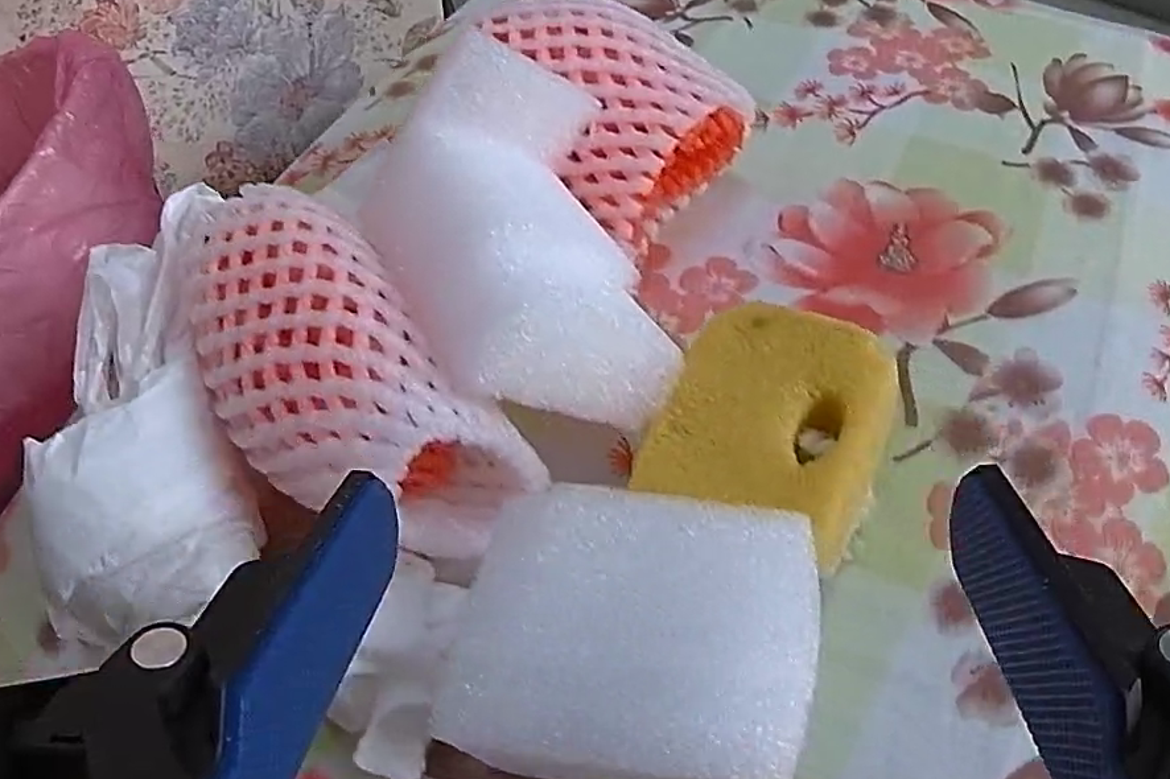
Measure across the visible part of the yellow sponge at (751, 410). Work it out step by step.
Actual span ≈ 5.3 cm
Opposite edges: (680, 380), (877, 464)
Apparent span = √((877 − 680)² + (464 − 380)²) = 214 px
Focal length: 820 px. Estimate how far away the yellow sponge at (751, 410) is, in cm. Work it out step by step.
Distance from the camera = focal length × actual span / apparent span = 820 × 5.3 / 214 = 20.3 cm
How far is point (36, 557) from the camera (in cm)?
15.9
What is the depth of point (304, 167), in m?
0.330
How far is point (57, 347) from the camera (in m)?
0.258
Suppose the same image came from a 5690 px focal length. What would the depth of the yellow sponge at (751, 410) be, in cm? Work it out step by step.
Distance from the camera = focal length × actual span / apparent span = 5690 × 5.3 / 214 = 140.9 cm
